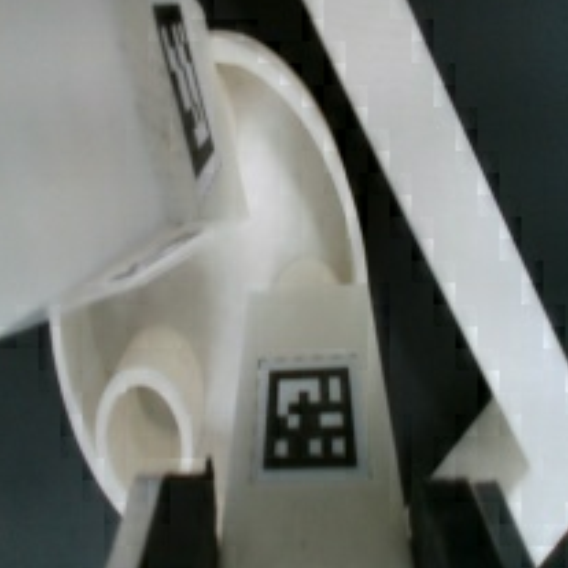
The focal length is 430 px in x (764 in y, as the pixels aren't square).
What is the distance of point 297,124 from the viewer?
0.506ft

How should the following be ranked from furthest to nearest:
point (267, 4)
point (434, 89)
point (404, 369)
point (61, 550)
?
point (61, 550), point (404, 369), point (267, 4), point (434, 89)

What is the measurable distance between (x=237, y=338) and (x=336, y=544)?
0.223ft

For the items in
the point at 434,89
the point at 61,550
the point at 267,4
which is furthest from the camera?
the point at 61,550

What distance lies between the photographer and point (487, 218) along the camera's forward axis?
129 mm

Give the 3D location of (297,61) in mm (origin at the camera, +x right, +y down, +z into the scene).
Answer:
(5, -44, 151)

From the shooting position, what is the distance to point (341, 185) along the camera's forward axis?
0.141 m

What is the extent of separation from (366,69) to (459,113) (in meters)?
0.049

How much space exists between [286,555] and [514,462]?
4.30 inches

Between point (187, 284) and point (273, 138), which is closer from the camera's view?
point (187, 284)

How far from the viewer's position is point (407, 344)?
0.168 m

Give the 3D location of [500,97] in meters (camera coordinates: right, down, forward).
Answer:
(0.076, -0.037, 0.151)

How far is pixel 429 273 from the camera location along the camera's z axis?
0.162m

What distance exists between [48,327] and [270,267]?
0.099m

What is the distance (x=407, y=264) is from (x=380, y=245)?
11 millimetres

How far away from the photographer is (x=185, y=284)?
0.132 metres

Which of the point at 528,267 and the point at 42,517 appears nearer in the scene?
the point at 528,267

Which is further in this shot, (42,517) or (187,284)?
(42,517)

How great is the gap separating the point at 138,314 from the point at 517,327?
12.4 centimetres

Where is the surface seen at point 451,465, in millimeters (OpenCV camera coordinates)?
(64, 39, 168)

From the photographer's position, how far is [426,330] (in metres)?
0.166

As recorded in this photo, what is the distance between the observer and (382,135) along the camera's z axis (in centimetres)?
12.5

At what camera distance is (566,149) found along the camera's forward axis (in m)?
0.154
